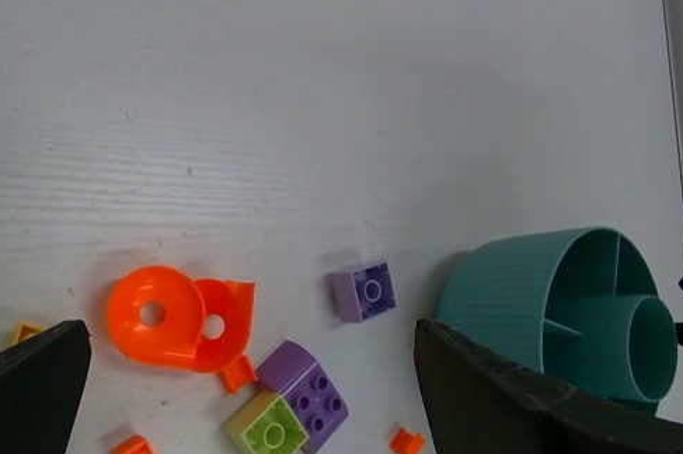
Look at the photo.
Suppose the arm on whichever side of the frame is closer handles the round teal ribbed plastic dish seen at (565, 303). Is that the right-side arm? Return JSON. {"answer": "yes"}
Which border of the image, right or left, is nearer to the round teal ribbed plastic dish seen at (565, 303)? Return JSON. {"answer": "right"}
